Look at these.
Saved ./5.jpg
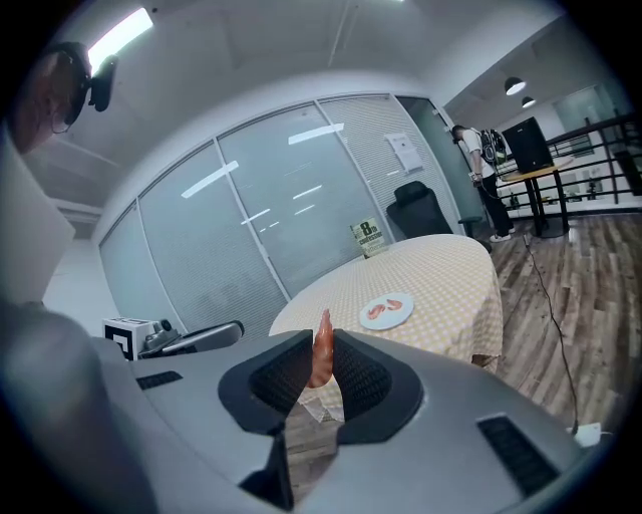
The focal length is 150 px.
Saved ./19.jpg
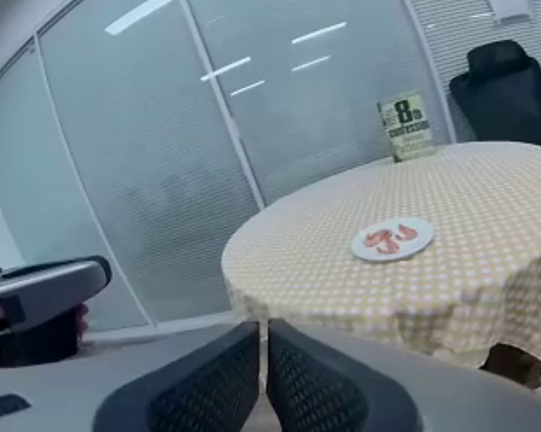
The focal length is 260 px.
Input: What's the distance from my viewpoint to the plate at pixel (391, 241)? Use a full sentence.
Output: In camera coordinates, the plate at pixel (391, 241) has a depth of 44.5 cm.
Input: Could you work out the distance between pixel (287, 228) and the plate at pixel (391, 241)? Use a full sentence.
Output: Measured point to point, pixel (287, 228) and the plate at pixel (391, 241) are 34.2 cm apart.
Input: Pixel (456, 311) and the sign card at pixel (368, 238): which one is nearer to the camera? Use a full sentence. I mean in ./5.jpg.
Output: For pixel (456, 311) versus the sign card at pixel (368, 238), closer to the camera is pixel (456, 311).
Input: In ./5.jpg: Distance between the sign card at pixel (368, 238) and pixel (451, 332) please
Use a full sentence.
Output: From the sign card at pixel (368, 238) to pixel (451, 332) it is 79.3 cm.
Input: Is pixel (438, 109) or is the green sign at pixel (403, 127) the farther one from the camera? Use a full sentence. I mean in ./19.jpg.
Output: Given pixel (438, 109) and the green sign at pixel (403, 127), the farther one from the lens is pixel (438, 109).
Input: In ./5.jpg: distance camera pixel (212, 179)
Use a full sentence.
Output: By my estimate, pixel (212, 179) is 108.7 cm from the camera.
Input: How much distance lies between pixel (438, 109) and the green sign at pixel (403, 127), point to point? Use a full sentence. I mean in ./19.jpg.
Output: The straight-line distance between pixel (438, 109) and the green sign at pixel (403, 127) is 46.5 cm.
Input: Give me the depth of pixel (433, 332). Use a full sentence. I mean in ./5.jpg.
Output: Along the camera's viewing axis, pixel (433, 332) is 23.8 cm out.
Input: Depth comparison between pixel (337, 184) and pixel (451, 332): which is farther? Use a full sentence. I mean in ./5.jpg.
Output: For pixel (337, 184) versus pixel (451, 332), the deeper object is pixel (337, 184).
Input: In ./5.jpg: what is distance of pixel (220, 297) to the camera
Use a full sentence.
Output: The depth of pixel (220, 297) is 112.9 cm.
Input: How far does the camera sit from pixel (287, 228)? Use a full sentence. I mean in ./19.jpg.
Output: The z-distance from the camera to pixel (287, 228) is 74.4 cm.
